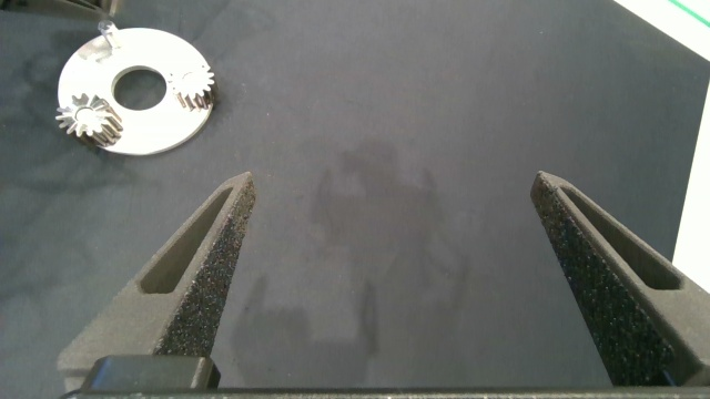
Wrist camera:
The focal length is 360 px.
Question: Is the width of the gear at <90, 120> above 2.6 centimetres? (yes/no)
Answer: Yes

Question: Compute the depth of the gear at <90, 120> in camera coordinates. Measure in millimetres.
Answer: 312 millimetres

